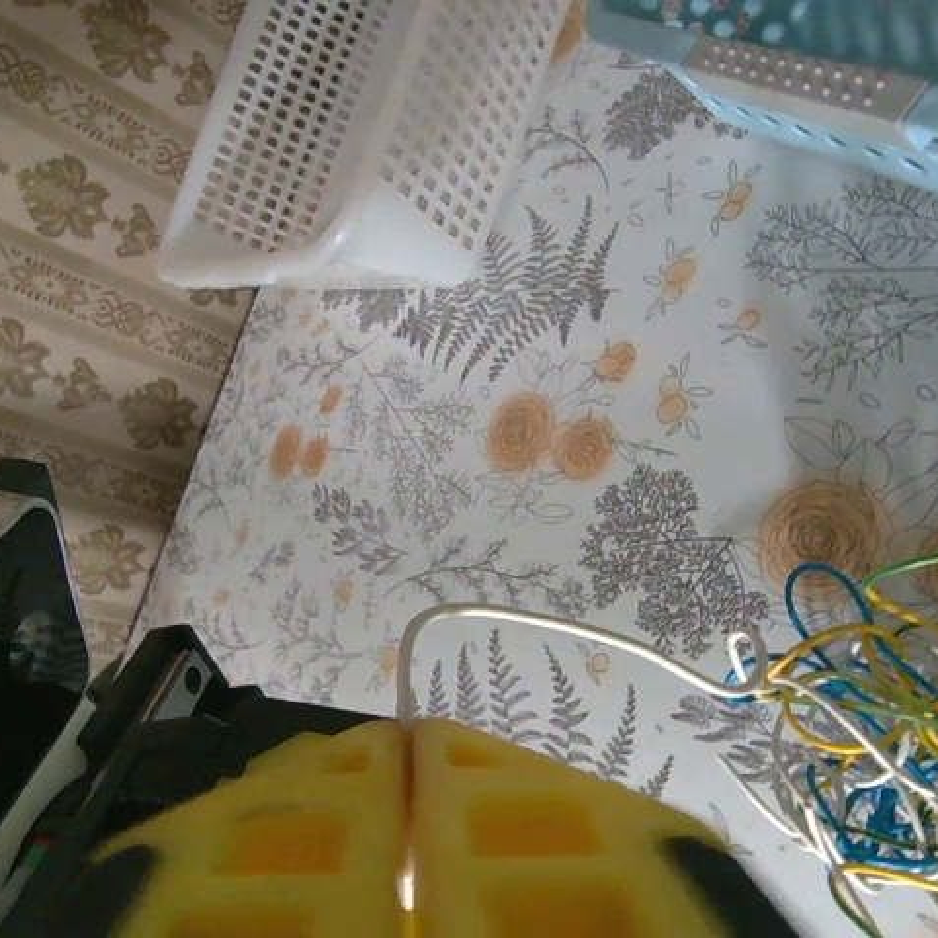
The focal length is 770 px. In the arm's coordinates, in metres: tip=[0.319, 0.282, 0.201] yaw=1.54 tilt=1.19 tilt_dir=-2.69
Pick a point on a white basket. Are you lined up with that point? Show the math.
White basket: pixel (374, 137)
Spot straight below the gripper: (915, 826)
Gap right in the image ≈ -0.091 m
Gap up in the image ≈ 0.273 m
Image right, in the arm's axes = (cos(yaw), sin(yaw)) = (cos(1.54), sin(1.54)) = (0.031, 1.000)
Image up, in the arm's axes = (-sin(yaw), cos(yaw)) = (-1.000, 0.031)
Move = gap right × image right + gap up × image up = -0.091 × (0.031, 1.000) + 0.273 × (-1.000, 0.031) = (-0.276, -0.083) m
Target = tip + move = (0.319, 0.282) + (-0.276, -0.083) = (0.043, 0.199) m
Distance to move = √((-0.276)² + (-0.083)²) = 0.288 m
Lined up (within 0.02 m)? 0.288 ≥ 0.02, so no
